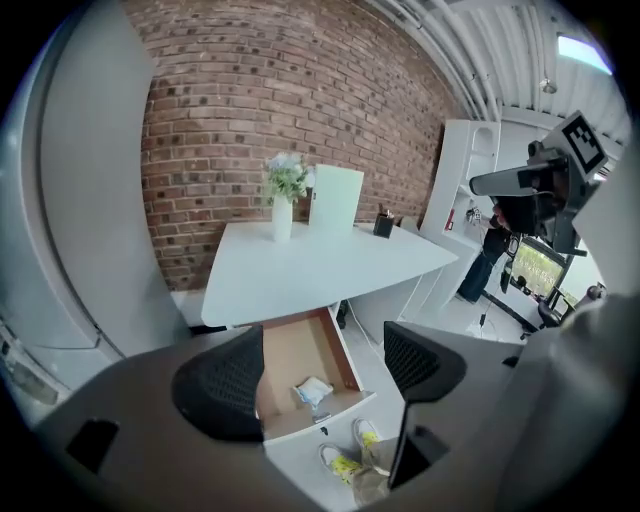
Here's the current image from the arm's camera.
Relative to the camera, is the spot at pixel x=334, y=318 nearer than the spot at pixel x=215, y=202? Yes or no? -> Yes
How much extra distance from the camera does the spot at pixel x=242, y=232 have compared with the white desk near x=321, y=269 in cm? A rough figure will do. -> 16 cm
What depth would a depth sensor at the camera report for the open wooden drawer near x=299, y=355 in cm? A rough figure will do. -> 44 cm
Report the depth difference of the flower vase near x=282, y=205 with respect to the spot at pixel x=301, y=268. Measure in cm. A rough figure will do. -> 7 cm
